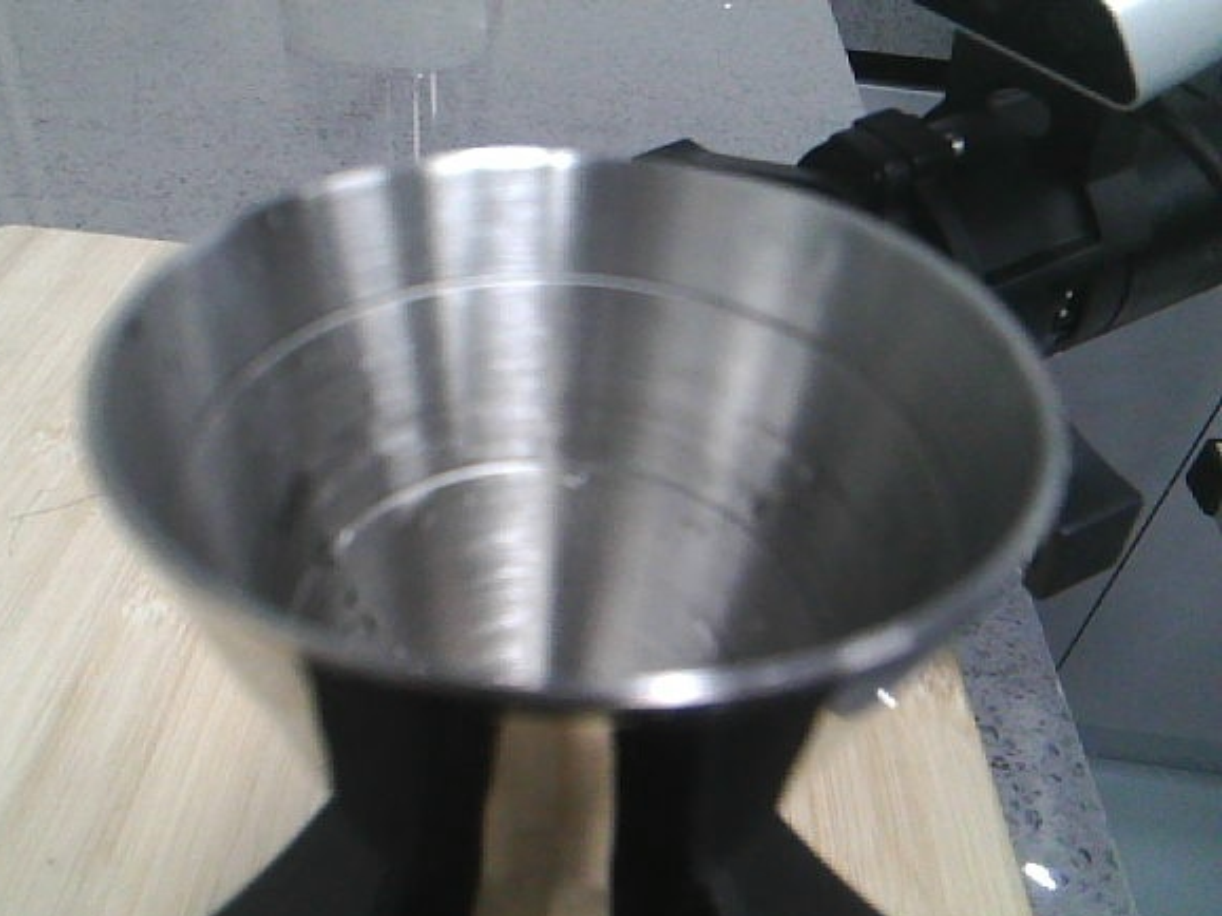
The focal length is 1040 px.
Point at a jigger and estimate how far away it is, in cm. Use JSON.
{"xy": [554, 469], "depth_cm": 11.2}
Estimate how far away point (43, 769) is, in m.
0.19
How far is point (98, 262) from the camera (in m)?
0.33
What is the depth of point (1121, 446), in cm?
88.4
